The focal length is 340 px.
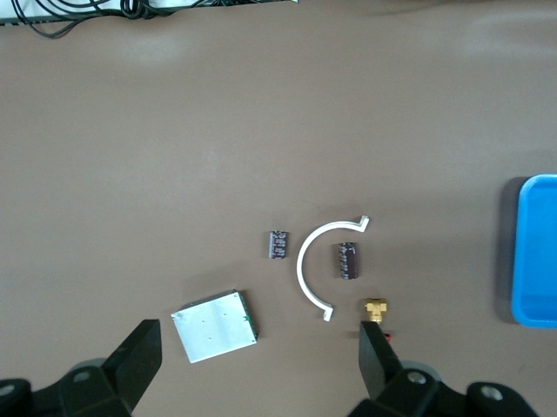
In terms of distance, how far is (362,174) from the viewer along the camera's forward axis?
1.978ft

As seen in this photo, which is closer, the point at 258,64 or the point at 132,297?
the point at 258,64

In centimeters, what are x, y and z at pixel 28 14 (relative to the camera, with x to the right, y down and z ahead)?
(-46.6, -36.5, 61.9)

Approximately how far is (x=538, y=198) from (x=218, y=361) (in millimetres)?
653

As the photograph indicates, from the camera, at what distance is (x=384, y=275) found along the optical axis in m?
0.614

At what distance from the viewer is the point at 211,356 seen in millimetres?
606

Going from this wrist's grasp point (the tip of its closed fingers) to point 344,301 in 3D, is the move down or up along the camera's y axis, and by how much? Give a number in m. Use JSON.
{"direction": "down", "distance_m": 0.104}

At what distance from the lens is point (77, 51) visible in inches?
24.43

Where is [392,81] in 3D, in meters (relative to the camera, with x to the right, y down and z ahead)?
(0.196, -0.230, 0.588)

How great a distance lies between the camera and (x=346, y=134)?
60.0 centimetres

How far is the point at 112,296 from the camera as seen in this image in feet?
2.130

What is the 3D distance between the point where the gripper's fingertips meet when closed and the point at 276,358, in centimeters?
52.0

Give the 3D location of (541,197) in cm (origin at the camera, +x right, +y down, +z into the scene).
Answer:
(45.5, -2.5, 58.4)

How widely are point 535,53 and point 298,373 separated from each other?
708 mm

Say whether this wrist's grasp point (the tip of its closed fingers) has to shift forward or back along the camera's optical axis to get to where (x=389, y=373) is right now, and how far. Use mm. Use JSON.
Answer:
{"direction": "back", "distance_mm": 51}

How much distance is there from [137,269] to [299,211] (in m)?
0.328

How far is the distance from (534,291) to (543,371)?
15.1 centimetres

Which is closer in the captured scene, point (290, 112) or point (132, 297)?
point (290, 112)

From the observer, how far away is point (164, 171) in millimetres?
625

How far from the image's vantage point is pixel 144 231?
63.6 cm

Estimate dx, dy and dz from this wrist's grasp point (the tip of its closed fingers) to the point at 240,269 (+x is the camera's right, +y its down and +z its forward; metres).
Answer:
(-0.065, 0.045, 0.465)

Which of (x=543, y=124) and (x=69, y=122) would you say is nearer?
(x=543, y=124)

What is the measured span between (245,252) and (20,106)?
51.0 centimetres

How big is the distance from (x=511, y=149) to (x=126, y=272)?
73.6 centimetres

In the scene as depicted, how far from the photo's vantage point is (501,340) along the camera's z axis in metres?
0.610
